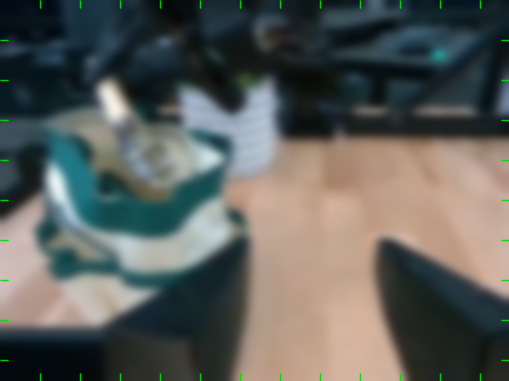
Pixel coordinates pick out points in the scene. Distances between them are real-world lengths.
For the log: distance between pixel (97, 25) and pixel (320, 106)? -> 2637 mm
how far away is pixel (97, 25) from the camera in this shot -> 2779 mm
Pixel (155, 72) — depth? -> 325 mm
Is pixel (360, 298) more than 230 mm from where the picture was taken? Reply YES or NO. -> YES
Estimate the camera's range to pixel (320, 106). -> 684 mm
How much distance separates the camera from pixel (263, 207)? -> 481 mm
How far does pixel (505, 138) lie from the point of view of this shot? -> 666 mm
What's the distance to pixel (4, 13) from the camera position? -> 3502 mm
